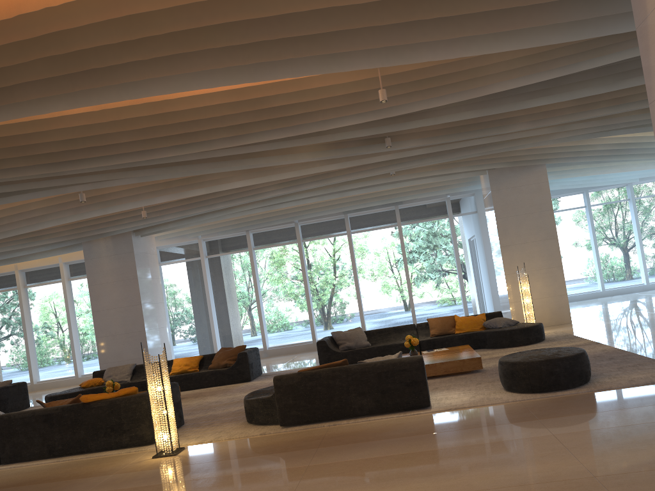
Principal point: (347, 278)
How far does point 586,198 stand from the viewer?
18.4 m

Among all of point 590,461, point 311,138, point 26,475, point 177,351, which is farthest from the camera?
point 177,351

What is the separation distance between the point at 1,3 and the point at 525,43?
15.2 feet

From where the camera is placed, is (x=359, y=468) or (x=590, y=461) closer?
(x=590, y=461)

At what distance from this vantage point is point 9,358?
16509mm

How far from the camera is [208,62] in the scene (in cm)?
518

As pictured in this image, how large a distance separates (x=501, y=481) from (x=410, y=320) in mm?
11649

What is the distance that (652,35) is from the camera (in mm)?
4347

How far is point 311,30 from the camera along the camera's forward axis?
16.3ft

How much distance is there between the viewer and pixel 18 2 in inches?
175

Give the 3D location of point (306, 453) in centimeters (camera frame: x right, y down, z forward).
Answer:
(-36, 158, 510)

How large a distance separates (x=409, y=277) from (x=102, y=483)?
10832 mm

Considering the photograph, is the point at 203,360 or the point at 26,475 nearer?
the point at 26,475

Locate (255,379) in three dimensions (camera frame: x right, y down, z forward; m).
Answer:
(-1.76, 1.95, 10.92)

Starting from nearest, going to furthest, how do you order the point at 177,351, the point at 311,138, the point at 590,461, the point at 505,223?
the point at 590,461 → the point at 311,138 → the point at 505,223 → the point at 177,351

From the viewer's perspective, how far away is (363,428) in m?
5.73

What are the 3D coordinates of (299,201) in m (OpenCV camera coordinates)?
(-1.06, -1.72, 12.64)

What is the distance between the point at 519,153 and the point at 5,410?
11629 mm

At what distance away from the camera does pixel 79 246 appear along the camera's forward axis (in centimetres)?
1416

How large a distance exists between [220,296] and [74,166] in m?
8.75

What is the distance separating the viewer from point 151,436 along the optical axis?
252 inches

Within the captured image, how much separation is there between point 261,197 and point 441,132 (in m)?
4.01

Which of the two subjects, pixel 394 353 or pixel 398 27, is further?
pixel 394 353
